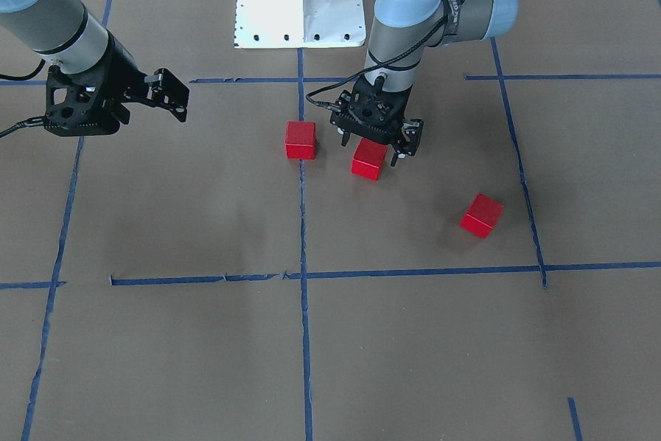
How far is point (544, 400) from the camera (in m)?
0.767
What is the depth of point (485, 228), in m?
0.854
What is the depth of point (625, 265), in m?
0.871
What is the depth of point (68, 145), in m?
0.918
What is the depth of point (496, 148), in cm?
95.8
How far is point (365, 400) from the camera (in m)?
0.758
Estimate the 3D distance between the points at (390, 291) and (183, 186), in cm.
40.0
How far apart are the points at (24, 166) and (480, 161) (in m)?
0.814
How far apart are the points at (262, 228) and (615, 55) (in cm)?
81.8
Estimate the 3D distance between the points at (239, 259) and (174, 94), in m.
0.295
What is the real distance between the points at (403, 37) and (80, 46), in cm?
37.4
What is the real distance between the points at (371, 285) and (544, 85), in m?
0.549
